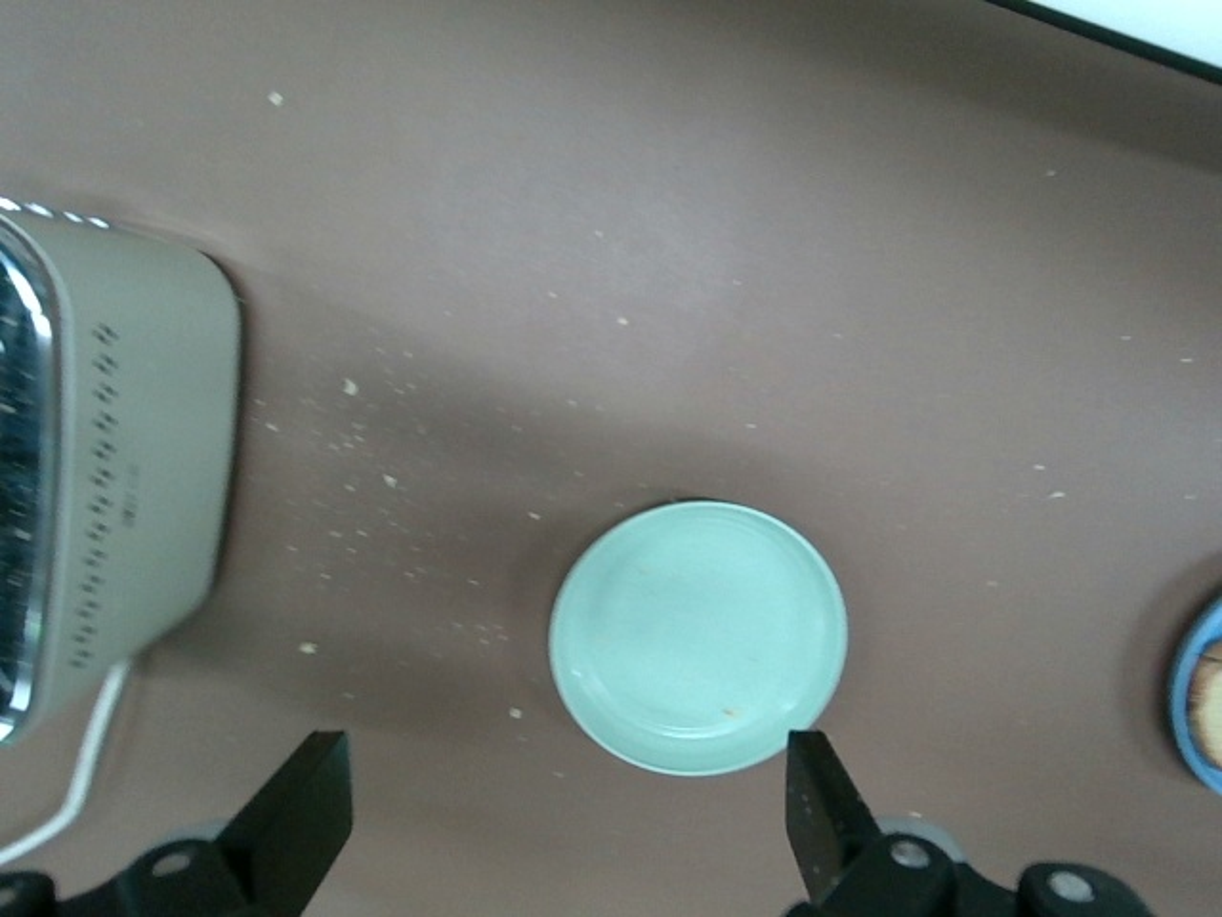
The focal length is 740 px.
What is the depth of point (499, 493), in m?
0.50
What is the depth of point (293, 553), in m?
0.50
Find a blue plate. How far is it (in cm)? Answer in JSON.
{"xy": [701, 625], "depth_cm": 51.9}
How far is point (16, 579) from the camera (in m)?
0.31
